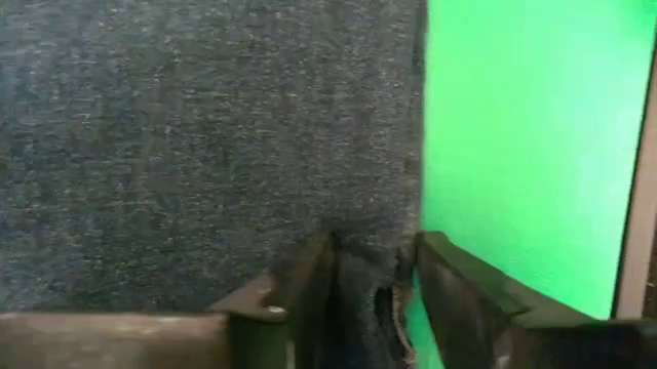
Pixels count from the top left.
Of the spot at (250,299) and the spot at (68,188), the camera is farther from the spot at (68,188).
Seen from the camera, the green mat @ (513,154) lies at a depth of 107 millimetres.
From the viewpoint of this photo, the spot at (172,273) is 101 millimetres away.
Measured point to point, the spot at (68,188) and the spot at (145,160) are 25 millimetres apart.
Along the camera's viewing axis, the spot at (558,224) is 104 millimetres out.
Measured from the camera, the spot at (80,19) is 99 millimetres away.
